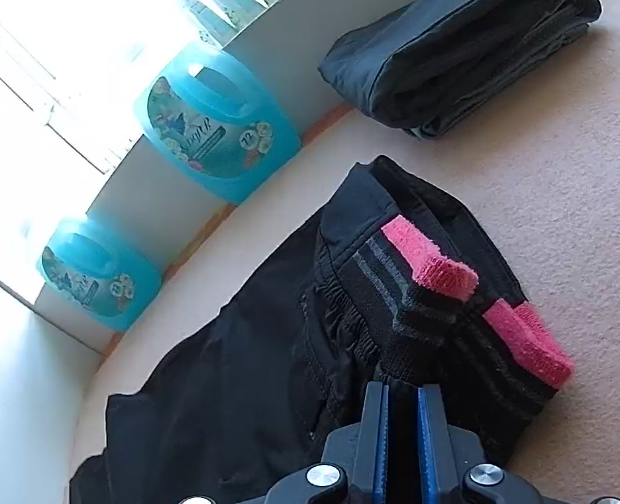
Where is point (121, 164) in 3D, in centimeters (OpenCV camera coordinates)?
(-31.7, -14.6, 61.6)

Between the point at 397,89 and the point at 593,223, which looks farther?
the point at 397,89

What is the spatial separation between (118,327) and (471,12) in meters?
0.717

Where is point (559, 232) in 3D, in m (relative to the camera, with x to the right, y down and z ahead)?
(0.119, -0.012, 0.171)

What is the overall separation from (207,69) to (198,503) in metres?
0.538

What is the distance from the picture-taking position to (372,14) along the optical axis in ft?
1.683

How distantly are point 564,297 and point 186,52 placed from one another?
52.2cm

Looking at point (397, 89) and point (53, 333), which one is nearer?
point (397, 89)

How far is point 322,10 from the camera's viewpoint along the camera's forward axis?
511 mm

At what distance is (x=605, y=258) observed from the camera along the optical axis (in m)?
0.143

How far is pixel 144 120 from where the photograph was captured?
519mm

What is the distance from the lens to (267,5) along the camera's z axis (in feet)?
2.092

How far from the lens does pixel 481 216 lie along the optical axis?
21.9 centimetres

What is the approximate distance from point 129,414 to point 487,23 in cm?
49.1

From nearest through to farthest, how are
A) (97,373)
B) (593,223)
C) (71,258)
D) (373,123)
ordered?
(593,223), (373,123), (71,258), (97,373)

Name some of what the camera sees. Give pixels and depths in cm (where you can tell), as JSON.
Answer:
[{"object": "pants", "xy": [289, 377]}, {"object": "folded dark grey garment", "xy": [461, 39], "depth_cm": 28.8}, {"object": "blue jugs", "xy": [216, 132], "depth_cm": 53.3}]

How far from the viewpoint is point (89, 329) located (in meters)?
0.784

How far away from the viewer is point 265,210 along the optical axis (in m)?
0.490
